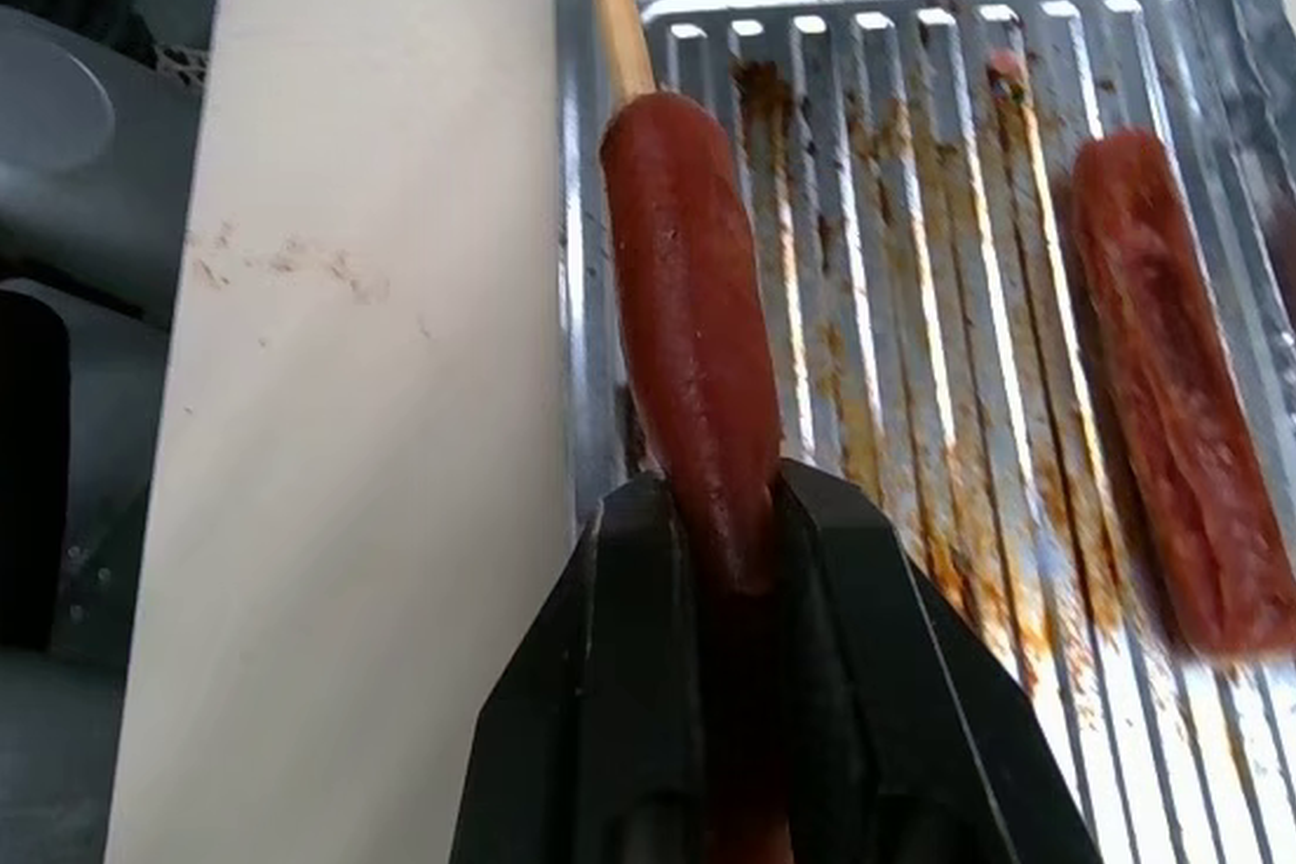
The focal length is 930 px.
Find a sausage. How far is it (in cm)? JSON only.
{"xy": [1236, 592], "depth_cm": 14.6}
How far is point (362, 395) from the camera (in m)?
0.175
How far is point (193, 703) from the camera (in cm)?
15.6
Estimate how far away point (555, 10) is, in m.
0.200
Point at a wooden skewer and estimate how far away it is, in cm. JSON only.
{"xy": [621, 19], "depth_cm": 12.5}
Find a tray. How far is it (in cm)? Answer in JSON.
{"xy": [1261, 804], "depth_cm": 14.7}
